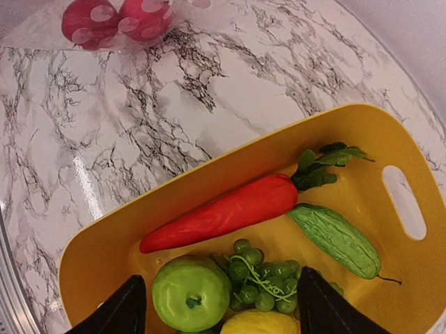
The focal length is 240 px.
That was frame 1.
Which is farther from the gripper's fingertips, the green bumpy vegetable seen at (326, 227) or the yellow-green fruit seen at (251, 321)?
the green bumpy vegetable
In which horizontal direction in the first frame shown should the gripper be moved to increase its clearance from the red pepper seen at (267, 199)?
left
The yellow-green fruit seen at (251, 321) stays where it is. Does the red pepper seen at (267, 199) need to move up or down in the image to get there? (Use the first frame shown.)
down
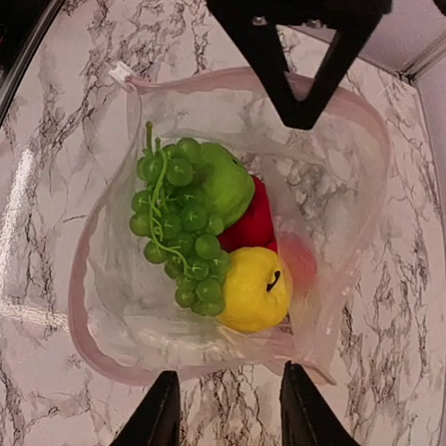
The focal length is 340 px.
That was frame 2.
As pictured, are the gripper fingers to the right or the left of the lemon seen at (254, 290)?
left
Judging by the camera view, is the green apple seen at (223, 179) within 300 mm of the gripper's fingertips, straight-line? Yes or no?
yes
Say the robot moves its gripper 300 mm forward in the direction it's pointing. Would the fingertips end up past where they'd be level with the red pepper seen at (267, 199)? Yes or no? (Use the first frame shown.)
yes
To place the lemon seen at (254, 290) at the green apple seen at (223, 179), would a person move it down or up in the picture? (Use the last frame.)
up
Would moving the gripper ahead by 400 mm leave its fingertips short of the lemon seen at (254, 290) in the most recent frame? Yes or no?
no
